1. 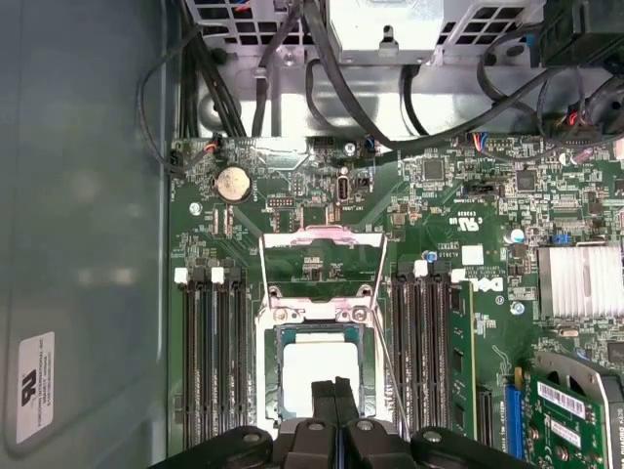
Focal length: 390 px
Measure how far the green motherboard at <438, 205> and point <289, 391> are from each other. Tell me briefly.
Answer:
About 14.2 cm.
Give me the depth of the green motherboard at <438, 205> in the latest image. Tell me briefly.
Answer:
Its depth is about 23.8 cm.
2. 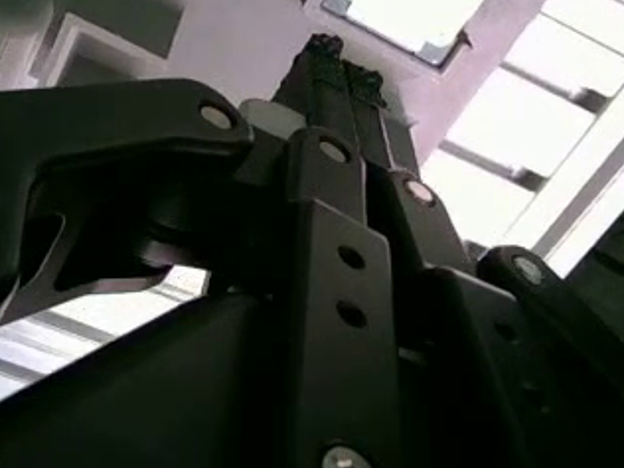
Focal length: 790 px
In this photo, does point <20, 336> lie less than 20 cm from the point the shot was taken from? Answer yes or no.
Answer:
no
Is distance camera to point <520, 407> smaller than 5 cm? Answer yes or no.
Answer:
no
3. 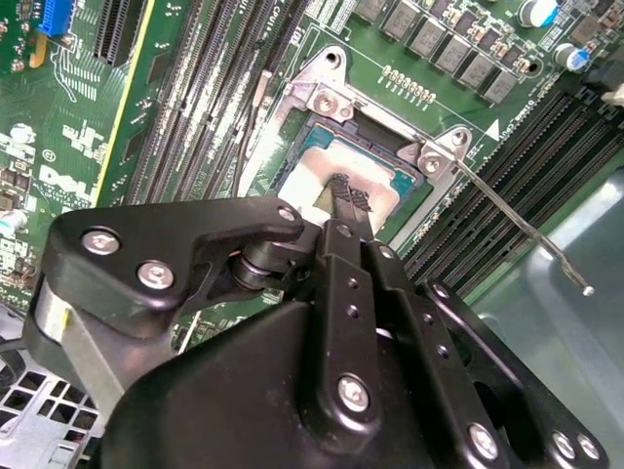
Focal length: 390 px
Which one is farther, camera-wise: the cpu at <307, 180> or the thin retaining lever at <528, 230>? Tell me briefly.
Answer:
The cpu is further.
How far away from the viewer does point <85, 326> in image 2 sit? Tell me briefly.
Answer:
Its depth is about 36.0 cm.
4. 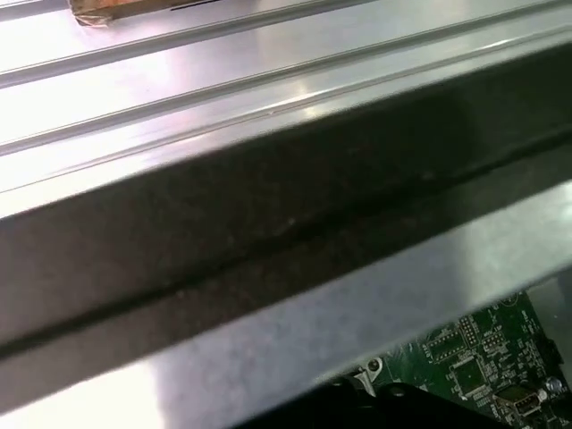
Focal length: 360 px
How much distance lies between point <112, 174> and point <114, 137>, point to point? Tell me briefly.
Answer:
It's about 2.2 cm.
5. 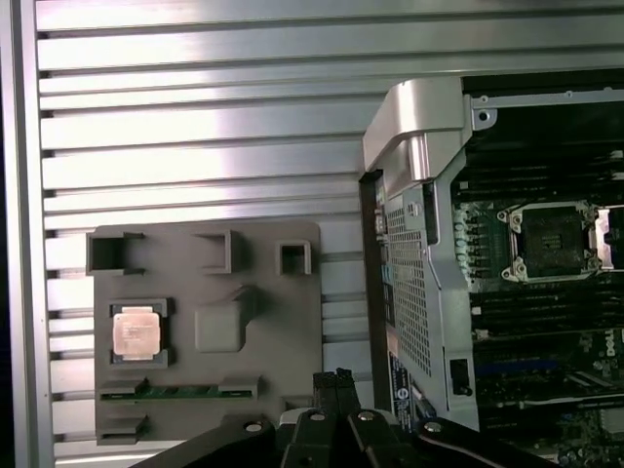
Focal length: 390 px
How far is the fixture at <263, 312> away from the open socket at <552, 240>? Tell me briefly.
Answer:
Somewhere around 28.5 cm.
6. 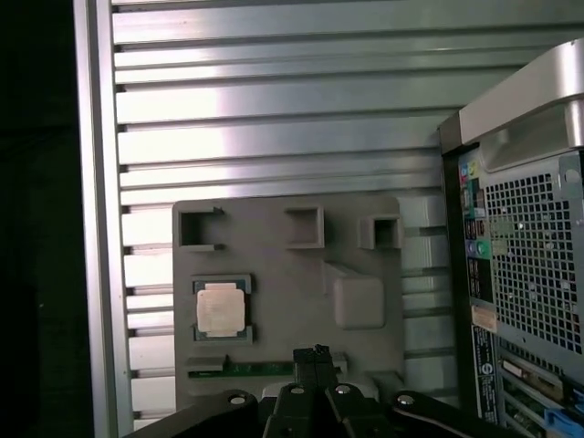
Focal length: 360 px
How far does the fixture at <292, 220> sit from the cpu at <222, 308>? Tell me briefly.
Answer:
That's roughly 10.4 cm.
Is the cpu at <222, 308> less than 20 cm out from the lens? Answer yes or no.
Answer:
no
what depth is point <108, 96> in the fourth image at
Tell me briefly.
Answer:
Estimated at 20.1 cm.
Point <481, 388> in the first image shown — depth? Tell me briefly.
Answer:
22.6 cm from the camera.
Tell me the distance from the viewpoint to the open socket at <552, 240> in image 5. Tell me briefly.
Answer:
Close to 36.5 cm.
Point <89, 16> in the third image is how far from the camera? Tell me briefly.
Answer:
I'd say 12.8 cm.
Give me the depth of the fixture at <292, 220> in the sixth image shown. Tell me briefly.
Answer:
The depth is 34.7 cm.
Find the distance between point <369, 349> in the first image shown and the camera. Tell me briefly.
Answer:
Roughly 22.9 cm.
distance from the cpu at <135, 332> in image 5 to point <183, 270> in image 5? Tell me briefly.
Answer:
Around 7.0 cm.
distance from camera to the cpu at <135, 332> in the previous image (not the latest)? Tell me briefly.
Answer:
It's roughly 35.5 cm from the lens.
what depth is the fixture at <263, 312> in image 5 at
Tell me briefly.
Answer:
37.4 cm, roughly.
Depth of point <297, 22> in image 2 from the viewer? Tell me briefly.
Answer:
26.9 cm from the camera.
